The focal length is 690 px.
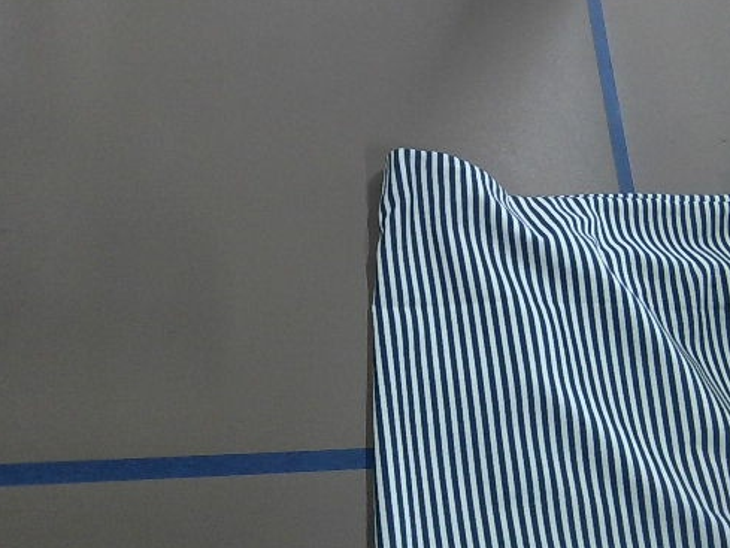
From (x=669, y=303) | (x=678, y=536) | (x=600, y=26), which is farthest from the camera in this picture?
(x=600, y=26)

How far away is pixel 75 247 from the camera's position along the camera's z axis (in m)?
0.370

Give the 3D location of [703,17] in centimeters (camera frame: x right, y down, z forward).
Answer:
(23.4, -17.8, 46.2)

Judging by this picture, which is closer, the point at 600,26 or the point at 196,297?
the point at 196,297

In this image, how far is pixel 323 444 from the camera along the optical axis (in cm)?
35.3

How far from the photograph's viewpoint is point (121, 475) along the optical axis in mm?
340

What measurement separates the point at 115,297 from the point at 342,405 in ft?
0.422

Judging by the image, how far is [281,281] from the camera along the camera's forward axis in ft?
1.233

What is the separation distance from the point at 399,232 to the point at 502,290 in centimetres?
6.6

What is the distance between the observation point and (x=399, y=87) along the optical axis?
42.0cm

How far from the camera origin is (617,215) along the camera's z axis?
0.407 meters

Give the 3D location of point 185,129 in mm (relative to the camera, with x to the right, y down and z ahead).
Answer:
(-101, -82, 396)

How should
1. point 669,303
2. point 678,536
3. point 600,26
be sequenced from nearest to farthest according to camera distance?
point 678,536, point 669,303, point 600,26

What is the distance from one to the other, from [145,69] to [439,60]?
6.92 inches

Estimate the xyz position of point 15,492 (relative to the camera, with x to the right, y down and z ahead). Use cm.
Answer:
(-16.1, 10.0, 33.3)

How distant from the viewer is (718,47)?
1.494ft

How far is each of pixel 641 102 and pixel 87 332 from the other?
0.355m

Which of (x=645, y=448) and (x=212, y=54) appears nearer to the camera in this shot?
(x=645, y=448)

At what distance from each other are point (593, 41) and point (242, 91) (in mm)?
230

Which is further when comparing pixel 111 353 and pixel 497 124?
pixel 497 124

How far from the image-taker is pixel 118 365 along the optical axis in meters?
0.355

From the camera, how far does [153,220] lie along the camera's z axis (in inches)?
14.91

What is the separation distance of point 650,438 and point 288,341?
199mm
